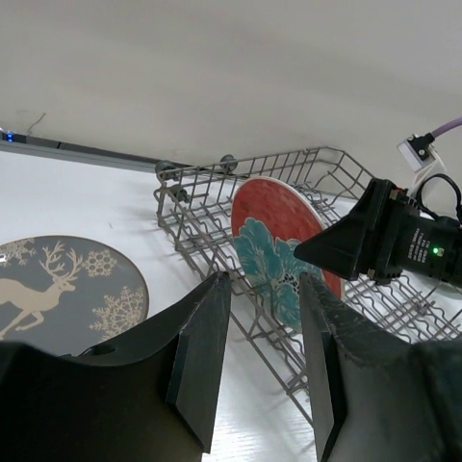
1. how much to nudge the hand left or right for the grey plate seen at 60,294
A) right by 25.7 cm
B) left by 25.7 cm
B) left by 25.7 cm
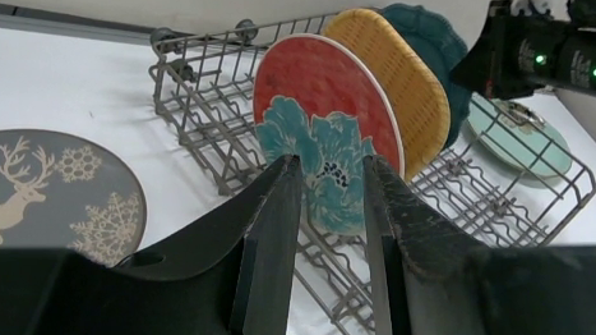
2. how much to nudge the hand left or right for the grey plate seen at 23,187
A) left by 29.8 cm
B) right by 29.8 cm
A) left by 29.8 cm
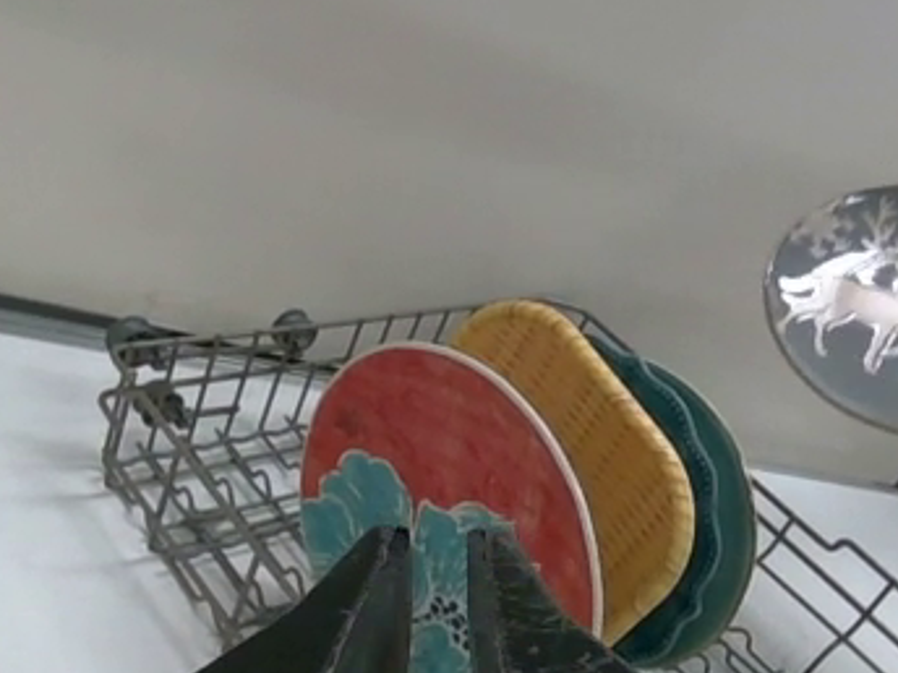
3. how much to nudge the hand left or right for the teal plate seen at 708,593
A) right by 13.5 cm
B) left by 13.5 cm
A) right by 13.5 cm
